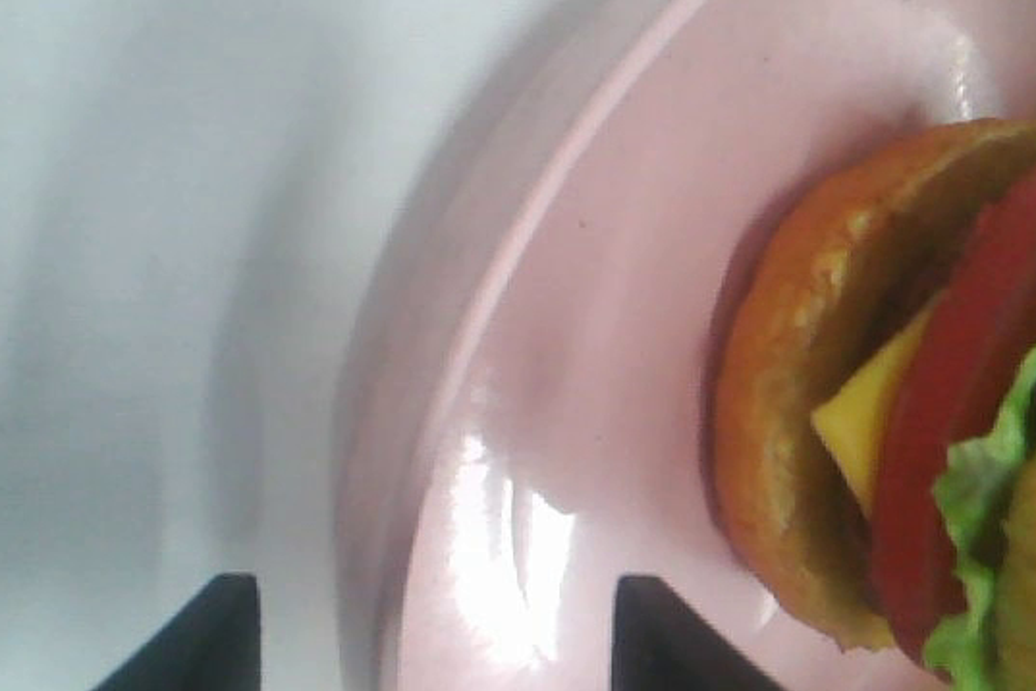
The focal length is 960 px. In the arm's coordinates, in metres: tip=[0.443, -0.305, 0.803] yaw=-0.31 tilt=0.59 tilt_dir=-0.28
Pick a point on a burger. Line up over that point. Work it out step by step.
Burger: at (888, 433)
Where the gripper would land: (397, 604)
Gap right in the image ~ 0.082 m
Gap up in the image ~ 0.014 m
Image right, in the arm's axes = (cos(yaw), sin(yaw)) = (cos(-0.31), sin(-0.31)) = (0.952, -0.305)
Image up, in the arm's axes = (-sin(yaw), cos(yaw)) = (0.305, 0.952)
Move = gap right * image right + gap up * image up = 0.082 * (0.952, -0.305) + 0.014 * (0.305, 0.952) = (0.082, -0.012) m
Goal = tip + move = (0.443, -0.305) + (0.082, -0.012) = (0.525, -0.317) m
Length of the move = sqrt(0.082**2 + (-0.012)**2) = 0.083 m
Lined up already (within 0.02 m)? 0.083 >= 0.02, so no
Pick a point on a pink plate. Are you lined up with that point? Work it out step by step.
Pink plate: at (523, 398)
Where the gripper would land: (397, 604)
Gap right in the image ~ 0.042 m
Gap up in the image ~ 0.013 m
Image right, in the arm's axes = (cos(yaw), sin(yaw)) = (cos(-0.31), sin(-0.31)) = (0.952, -0.305)
Image up, in the arm's axes = (-sin(yaw), cos(yaw)) = (0.305, 0.952)
Move = gap right * image right + gap up * image up = 0.042 * (0.952, -0.305) + 0.013 * (0.305, 0.952) = (0.044, 0.000) m
Goal = tip + move = (0.443, -0.305) + (0.044, 0.000) = (0.487, -0.305) m
Length of the move = sqrt(0.044**2 + 0.000**2) = 0.044 m
Lined up (within 0.02 m)? 0.044 >= 0.02, so no
